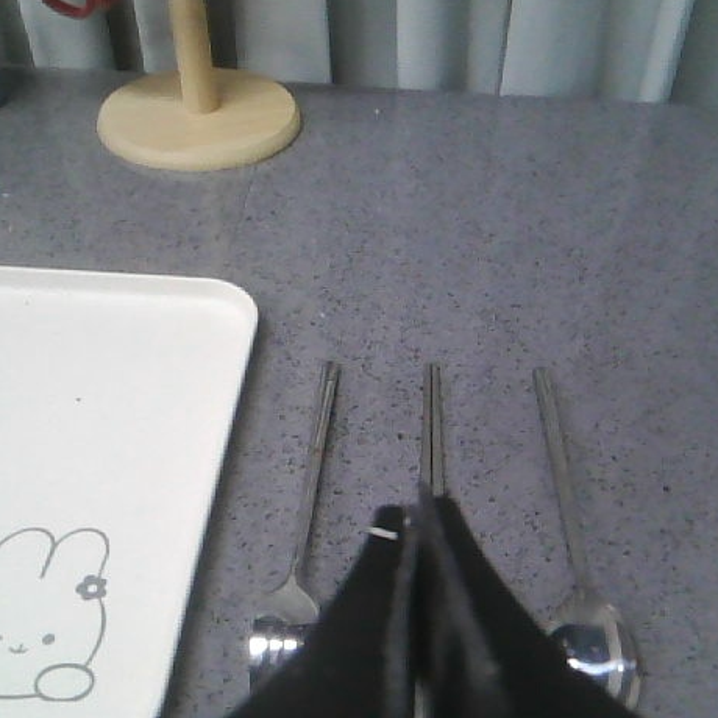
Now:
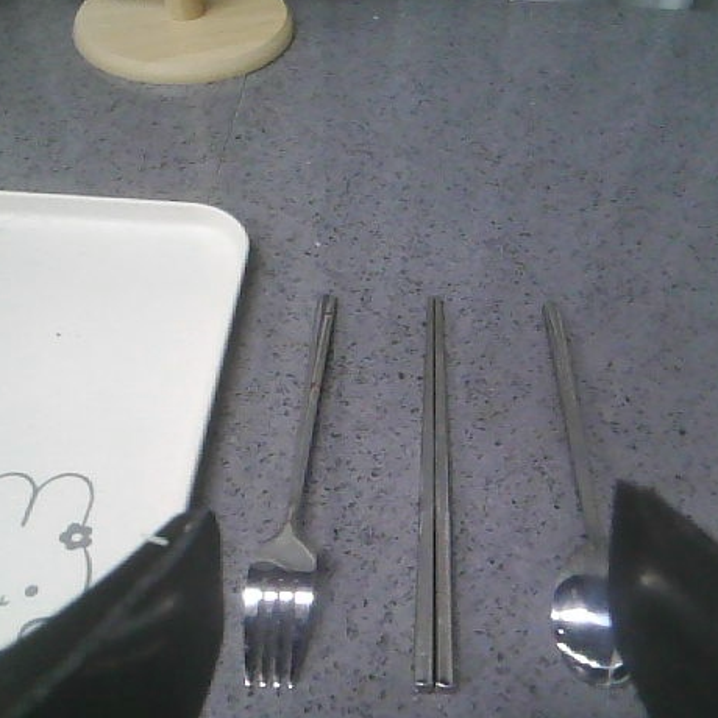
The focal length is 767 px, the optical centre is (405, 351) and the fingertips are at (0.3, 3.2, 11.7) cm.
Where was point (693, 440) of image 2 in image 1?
[677, 497]
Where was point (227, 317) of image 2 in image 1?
[237, 383]
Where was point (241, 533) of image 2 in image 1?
[247, 584]
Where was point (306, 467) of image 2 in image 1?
[310, 522]
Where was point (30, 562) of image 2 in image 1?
[48, 612]
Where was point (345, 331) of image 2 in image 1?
[347, 395]
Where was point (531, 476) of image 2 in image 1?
[523, 530]
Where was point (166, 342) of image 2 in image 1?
[179, 406]
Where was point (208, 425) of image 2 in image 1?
[218, 483]
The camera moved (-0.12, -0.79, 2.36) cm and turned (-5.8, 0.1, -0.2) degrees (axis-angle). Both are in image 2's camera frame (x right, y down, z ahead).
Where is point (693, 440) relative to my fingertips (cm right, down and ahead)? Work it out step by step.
Match in image 1: (677, 497)
Lens distortion: small
With the camera's turn undone = (677, 497) rotated by (5.8, -0.1, 0.2) degrees = (671, 419)
Parallax in x = 671 - 693 = -22 px
Pixels from centre = 671 - 405 = 266 px
Depth = (focal length * move right - pixels from centre * move ahead) / parallax = (767 * (-0.12) - 266 * 2.36) / (-22) = (-92.04 - 627.76) / (-22) = -719.8 / (-22) = 32.7 cm
Right of the camera = (x - centre x) * depth / focal length = (693 - 405) * 32.7 / 767 = 12.3 cm
Down from the camera = (y - centre y) * depth / focal length = (440 - 351) * 32.7 / 767 = 3.8 cm
Offset = (right, down, depth) - fingertips = (12.3, 3.8, 32.7) - (0.3, 3.2, 11.7) = (12.0, 0.6, 21.0) cm
Would the fingertips close on that exact spot? no
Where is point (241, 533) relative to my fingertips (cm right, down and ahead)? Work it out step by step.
Match in image 1: (247, 584)
Lens distortion: small
With the camera's turn undone = (247, 584) rotated by (5.8, -0.1, 0.2) degrees = (249, 501)
Parallax in y = 501 - 533 = -32 px
Pixels from centre = 501 - 351 = 150 px
Depth = (focal length * move down - pixels from centre * move ahead) / parallax = (767 * (-0.79) - 150 * 2.36) / (-32) = (-605.93 - 354) / (-32) = -959.93 / (-32) = 30.0 cm
Right of the camera = (x - centre x) * depth / focal length = (241 - 405) * 30.0 / 767 = -6.4 cm
Down from the camera = (y - centre y) * depth / focal length = (533 - 351) * 30.0 / 767 = 7.1 cm
Offset = (right, down, depth) - fingertips = (-6.4, 7.1, 30.0) - (0.3, 3.2, 11.7) = (-6.7, 3.9, 18.3) cm
Would the fingertips close on that exact spot? no
